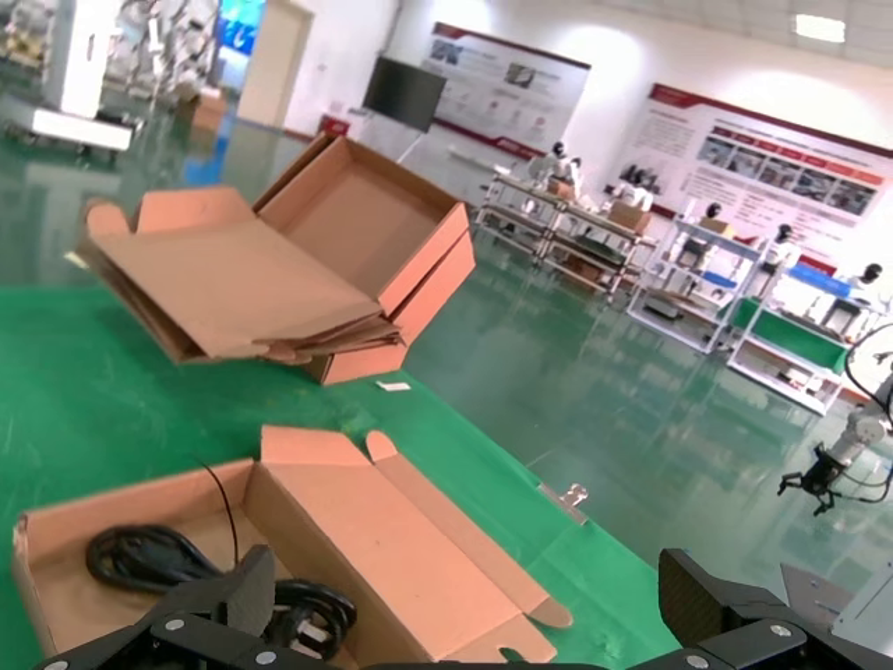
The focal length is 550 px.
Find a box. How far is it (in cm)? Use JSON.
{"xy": [352, 251], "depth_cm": 78.2}
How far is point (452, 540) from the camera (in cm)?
57.6
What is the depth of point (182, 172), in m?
4.072
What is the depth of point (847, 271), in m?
4.995
